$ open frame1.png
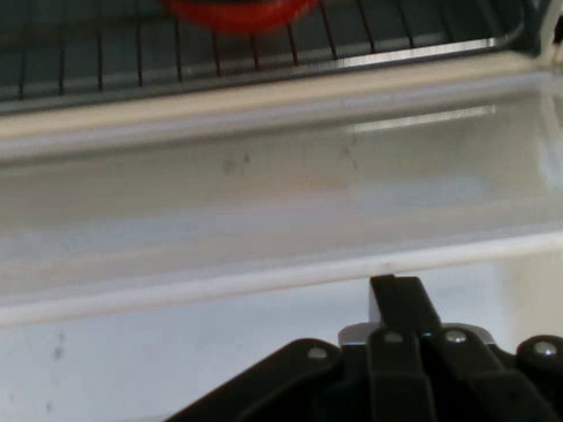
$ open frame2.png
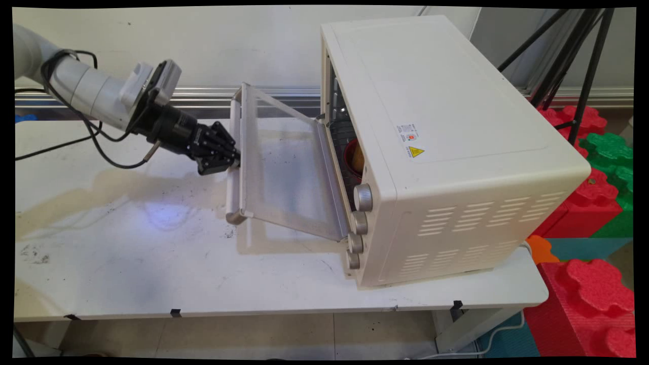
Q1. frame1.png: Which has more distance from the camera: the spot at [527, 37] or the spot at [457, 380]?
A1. spot at [527, 37]

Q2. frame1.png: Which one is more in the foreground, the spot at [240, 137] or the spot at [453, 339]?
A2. spot at [453, 339]

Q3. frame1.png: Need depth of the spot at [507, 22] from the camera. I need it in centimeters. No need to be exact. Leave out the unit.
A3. 42

